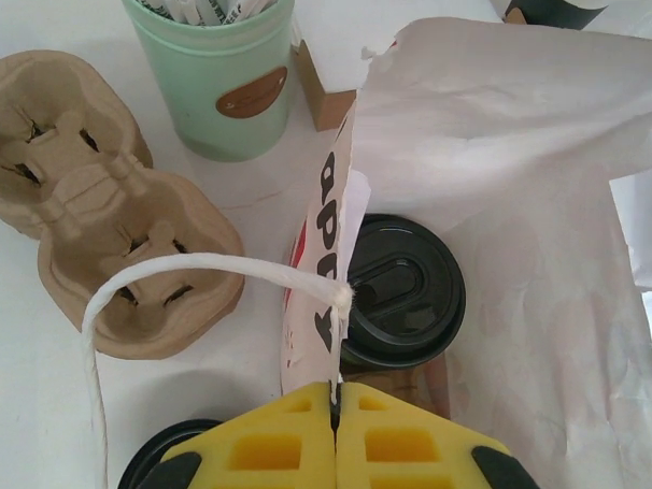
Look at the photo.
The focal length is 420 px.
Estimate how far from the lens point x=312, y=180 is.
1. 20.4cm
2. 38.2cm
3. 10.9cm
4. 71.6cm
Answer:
2.
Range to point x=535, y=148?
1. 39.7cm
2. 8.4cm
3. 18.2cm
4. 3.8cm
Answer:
3.
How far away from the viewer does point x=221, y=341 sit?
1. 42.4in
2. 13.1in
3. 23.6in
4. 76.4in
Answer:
2.
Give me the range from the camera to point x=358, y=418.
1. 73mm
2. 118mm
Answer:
1.
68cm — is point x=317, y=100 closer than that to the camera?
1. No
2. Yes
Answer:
2.
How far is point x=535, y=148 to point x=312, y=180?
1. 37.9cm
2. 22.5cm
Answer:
2.
